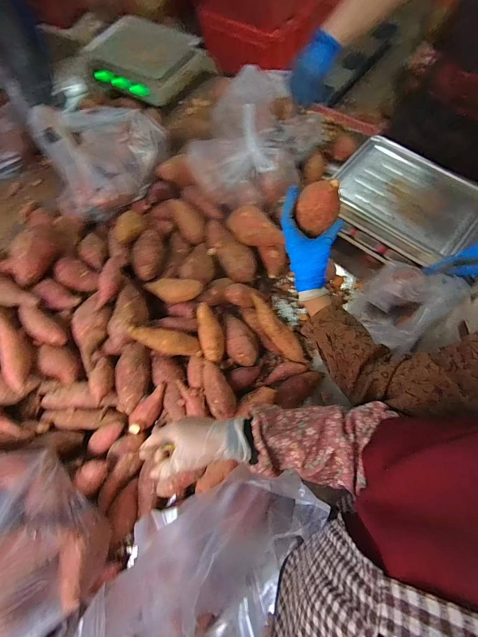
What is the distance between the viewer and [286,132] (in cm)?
81.6

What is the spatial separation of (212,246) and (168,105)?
2.018ft

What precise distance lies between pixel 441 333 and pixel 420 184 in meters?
0.422

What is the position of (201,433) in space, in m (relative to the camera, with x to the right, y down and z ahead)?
(-0.049, 0.150, 0.378)

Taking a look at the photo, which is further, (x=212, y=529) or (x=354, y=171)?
(x=354, y=171)

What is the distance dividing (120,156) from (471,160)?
0.988 m

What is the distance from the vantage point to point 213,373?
23.64 inches

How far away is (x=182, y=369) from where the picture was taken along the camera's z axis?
0.645 meters

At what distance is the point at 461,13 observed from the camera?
0.687 meters

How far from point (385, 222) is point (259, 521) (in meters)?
0.686

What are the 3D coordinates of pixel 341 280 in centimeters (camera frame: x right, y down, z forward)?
(25.8, -9.7, 73.4)

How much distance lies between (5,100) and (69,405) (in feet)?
3.097

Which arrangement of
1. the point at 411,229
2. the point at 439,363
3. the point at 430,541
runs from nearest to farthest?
1. the point at 430,541
2. the point at 439,363
3. the point at 411,229

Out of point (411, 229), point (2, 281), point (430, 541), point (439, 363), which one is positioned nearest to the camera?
point (430, 541)

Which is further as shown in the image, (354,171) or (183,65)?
(183,65)

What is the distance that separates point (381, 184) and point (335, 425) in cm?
63.1

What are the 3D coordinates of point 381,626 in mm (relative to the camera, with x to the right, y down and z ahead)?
(88, 192, 180)

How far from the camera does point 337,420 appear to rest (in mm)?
391

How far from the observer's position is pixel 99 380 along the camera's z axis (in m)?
0.578

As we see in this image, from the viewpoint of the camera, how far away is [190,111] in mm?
1002

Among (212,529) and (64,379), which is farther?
(64,379)

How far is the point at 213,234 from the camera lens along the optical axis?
2.412 feet

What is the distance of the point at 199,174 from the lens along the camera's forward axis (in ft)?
2.269
